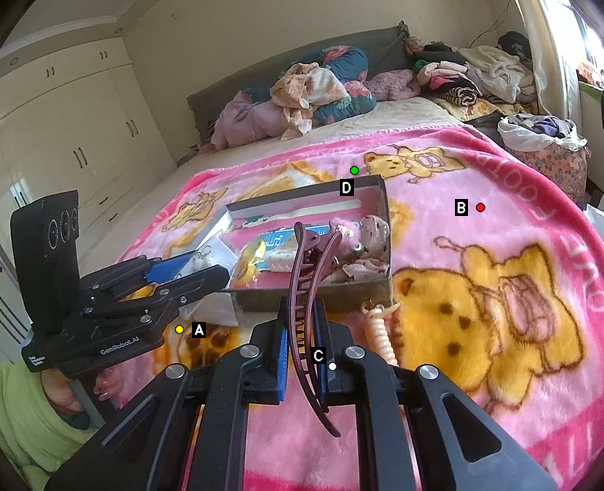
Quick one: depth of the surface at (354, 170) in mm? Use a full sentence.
The surface at (354, 170) lies at roughly 505 mm from the camera.
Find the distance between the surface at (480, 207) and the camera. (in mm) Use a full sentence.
As far as I can tell, the surface at (480, 207) is 267 mm from the camera.
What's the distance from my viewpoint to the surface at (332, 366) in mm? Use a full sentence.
The photo places the surface at (332, 366) at a depth of 73 mm.
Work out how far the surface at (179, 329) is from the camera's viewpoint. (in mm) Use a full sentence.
The photo places the surface at (179, 329) at a depth of 269 mm.
